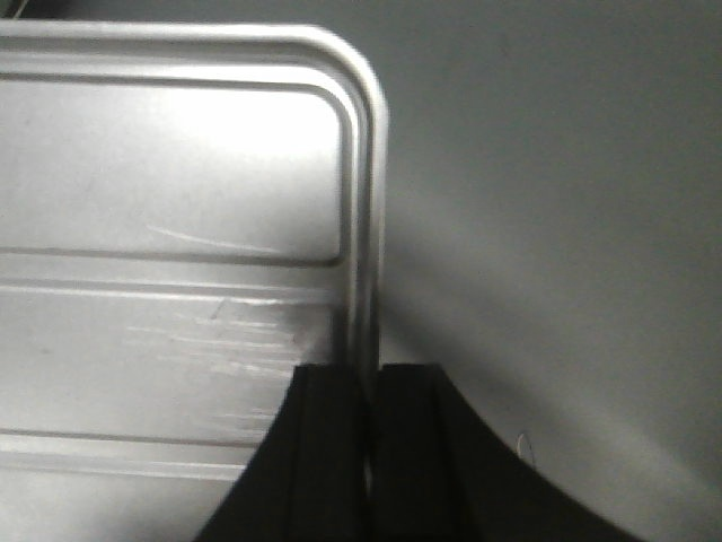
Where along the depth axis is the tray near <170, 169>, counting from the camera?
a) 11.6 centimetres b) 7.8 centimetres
a
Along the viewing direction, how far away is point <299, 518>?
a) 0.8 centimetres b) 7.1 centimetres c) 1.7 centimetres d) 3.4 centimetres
b
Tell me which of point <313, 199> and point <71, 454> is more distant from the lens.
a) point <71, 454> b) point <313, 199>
a
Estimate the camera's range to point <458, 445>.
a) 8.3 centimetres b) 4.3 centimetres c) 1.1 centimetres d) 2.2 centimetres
a
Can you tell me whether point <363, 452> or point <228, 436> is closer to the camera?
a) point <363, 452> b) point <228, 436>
a
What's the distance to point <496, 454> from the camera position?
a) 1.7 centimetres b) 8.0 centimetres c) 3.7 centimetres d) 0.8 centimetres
b
